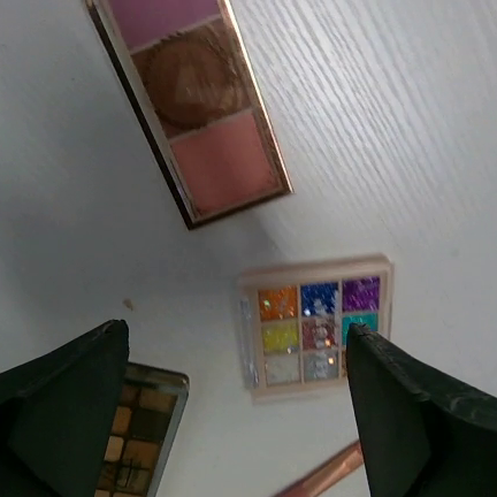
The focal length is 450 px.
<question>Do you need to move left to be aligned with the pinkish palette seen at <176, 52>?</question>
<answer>Yes</answer>
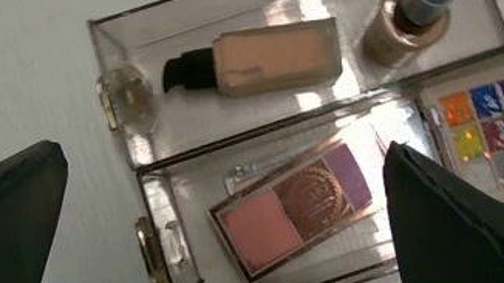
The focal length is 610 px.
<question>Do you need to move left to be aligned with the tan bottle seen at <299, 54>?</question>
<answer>No</answer>
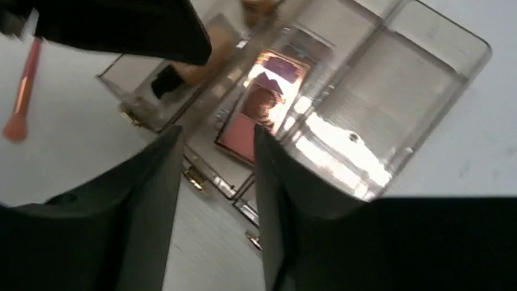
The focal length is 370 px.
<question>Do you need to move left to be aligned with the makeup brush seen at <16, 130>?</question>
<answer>Yes</answer>
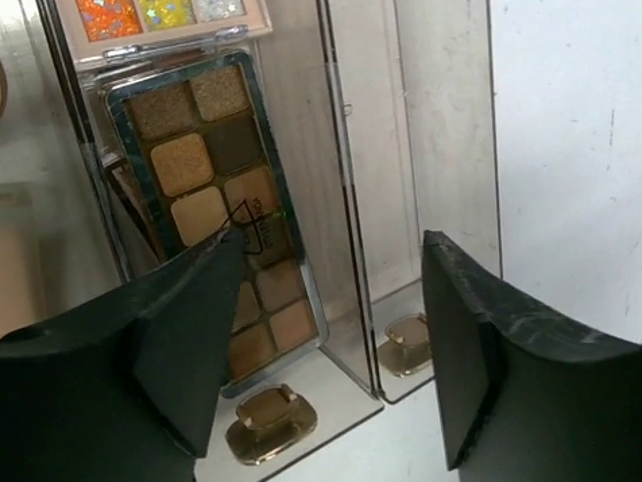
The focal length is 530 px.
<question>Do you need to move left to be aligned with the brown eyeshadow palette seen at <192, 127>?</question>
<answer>Yes</answer>
